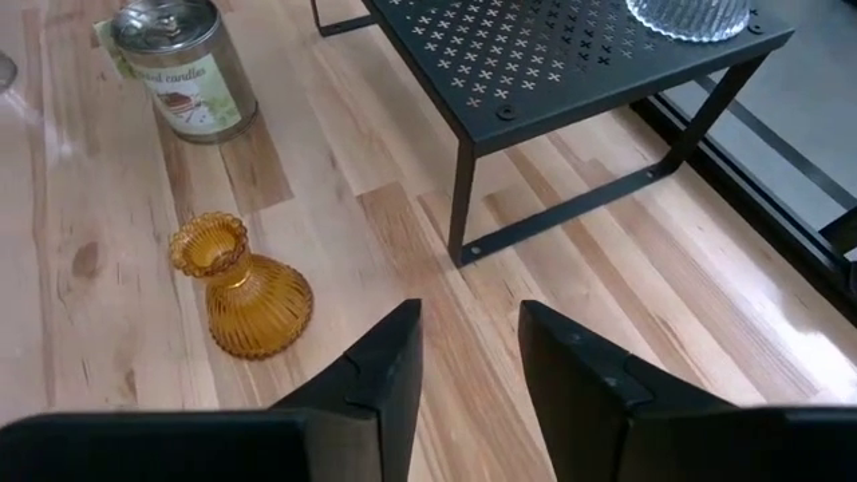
1. distance left right from fingers to the labelled tin holder located at (x=174, y=66) (mm)? A rough figure will do.
Left: 198 mm
2. distance from camera to the labelled tin holder located at (x=174, y=66) (mm)? A rough figure will do.
About 306 mm
3. how far do I still have to push forward to be even with the amber holder located at (x=244, y=287)
Answer in mm. A rough figure will do.
About 122 mm
4. Need the left-right offset of the amber holder located at (x=244, y=287) wrt the fingertips. Answer in mm. A rough figure will do.
Left: 119 mm
5. wrist cam: the labelled tin holder located at (x=174, y=66) above or below the jaws' center line, how far
Answer in mm. A rough figure will do.
Up: 66 mm
